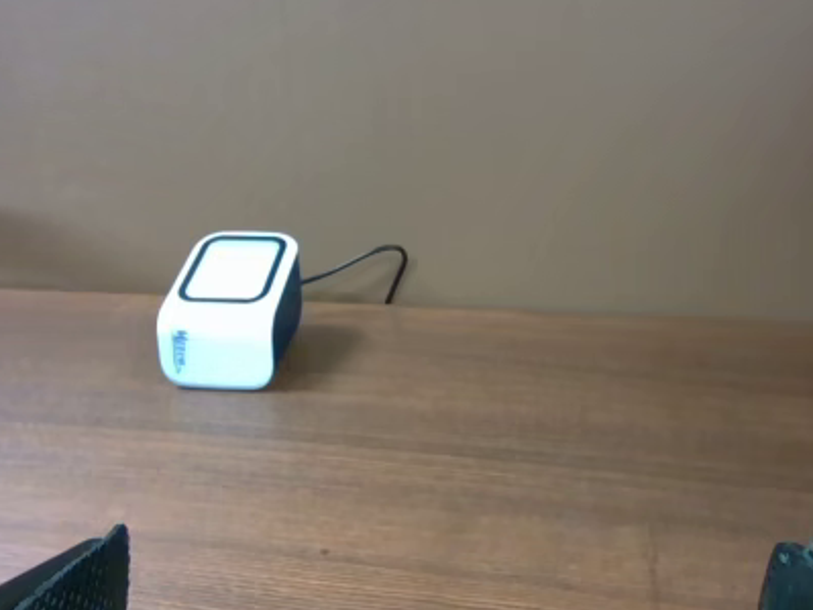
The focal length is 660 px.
For the white barcode scanner at [231, 311], the width is ten centimetres.
The depth of the white barcode scanner at [231, 311] is forty-eight centimetres.
